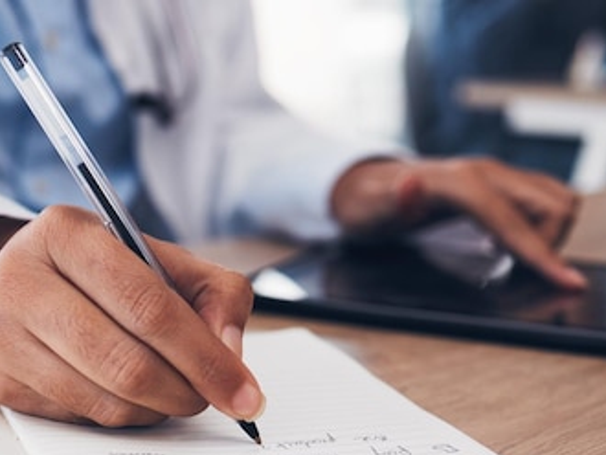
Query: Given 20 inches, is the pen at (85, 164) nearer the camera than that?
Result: Yes
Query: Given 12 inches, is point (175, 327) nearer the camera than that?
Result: No
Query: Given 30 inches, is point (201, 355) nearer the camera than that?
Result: Yes
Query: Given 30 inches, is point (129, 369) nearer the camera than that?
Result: Yes
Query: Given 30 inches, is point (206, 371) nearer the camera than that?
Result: Yes
